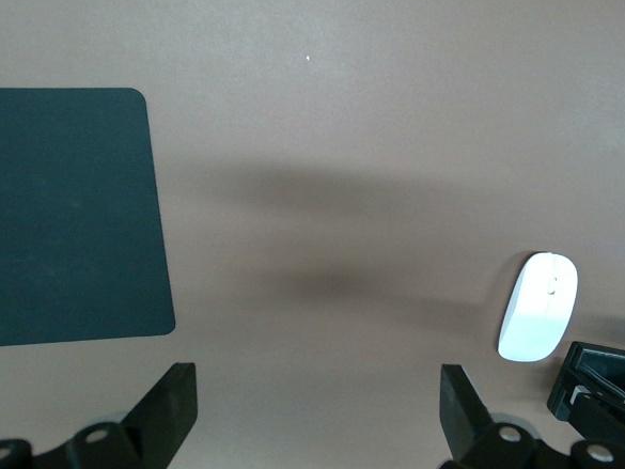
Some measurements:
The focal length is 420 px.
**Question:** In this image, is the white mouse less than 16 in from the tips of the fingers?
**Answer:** yes

